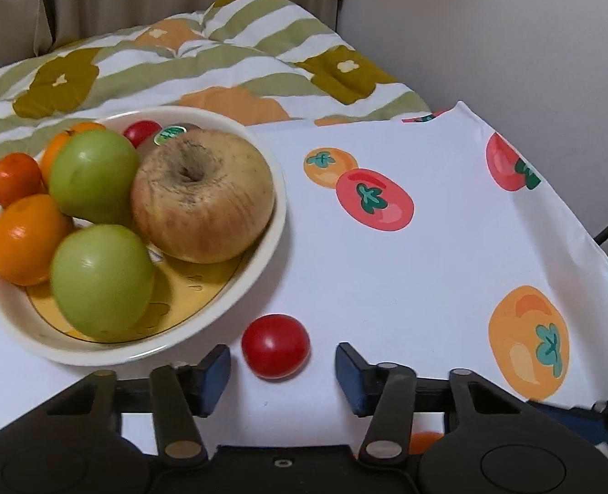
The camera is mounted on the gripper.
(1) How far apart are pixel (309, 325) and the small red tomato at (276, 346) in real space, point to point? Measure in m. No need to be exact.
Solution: 0.04
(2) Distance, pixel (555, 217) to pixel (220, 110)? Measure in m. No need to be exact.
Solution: 0.54
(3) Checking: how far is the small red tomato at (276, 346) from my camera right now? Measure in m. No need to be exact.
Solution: 0.15
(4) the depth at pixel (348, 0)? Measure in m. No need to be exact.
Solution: 1.02
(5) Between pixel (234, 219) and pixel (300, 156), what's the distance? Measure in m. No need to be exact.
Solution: 0.13
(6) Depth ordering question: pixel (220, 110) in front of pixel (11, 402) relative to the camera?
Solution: nope
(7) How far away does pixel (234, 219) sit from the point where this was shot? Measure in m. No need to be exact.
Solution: 0.15
